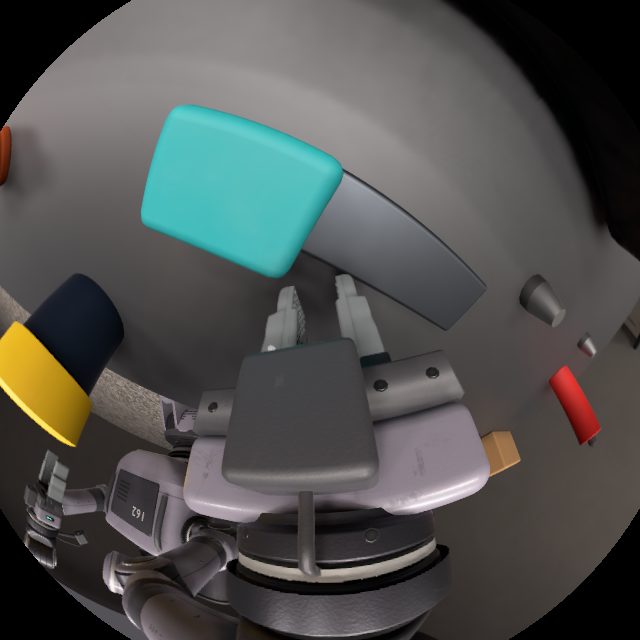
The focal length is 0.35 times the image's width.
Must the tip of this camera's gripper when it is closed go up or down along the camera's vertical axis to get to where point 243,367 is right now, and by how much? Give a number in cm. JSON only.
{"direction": "down", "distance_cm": 2.9}

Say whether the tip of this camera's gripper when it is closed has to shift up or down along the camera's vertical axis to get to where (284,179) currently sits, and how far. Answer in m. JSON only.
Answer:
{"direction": "up", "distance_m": 0.034}

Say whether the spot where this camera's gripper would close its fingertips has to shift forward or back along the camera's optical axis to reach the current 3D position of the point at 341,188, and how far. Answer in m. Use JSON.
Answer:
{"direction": "back", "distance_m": 0.045}

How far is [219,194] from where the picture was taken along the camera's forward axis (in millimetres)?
69

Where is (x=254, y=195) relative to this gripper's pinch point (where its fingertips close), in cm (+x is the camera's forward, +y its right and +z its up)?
(-8.7, -2.3, 2.9)

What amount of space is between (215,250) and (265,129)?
5.3cm

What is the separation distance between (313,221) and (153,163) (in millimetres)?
73

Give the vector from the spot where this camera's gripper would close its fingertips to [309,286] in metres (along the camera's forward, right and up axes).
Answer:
(0.011, -0.007, 0.009)

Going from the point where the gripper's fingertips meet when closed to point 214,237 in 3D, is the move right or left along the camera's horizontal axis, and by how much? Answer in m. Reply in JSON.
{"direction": "left", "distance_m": 0.042}

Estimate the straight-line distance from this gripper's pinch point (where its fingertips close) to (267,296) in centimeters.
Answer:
4.4

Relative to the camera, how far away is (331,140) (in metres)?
0.102

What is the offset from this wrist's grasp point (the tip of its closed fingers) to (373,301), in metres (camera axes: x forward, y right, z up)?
(0.022, 0.044, -0.001)

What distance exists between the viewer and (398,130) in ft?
0.315

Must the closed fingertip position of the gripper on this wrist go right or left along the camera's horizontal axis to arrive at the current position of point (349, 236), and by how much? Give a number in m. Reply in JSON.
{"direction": "right", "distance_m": 0.019}

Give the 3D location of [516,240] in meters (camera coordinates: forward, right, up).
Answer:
(0.137, 0.177, 0.072)

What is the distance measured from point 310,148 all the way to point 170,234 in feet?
0.223

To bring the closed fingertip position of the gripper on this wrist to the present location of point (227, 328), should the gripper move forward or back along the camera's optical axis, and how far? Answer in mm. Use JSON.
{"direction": "forward", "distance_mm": 36}

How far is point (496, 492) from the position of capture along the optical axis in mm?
1158

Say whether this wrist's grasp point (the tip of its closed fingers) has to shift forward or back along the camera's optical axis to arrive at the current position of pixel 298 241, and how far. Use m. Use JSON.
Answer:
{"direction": "back", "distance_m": 0.072}

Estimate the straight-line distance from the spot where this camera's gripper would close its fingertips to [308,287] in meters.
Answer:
0.017
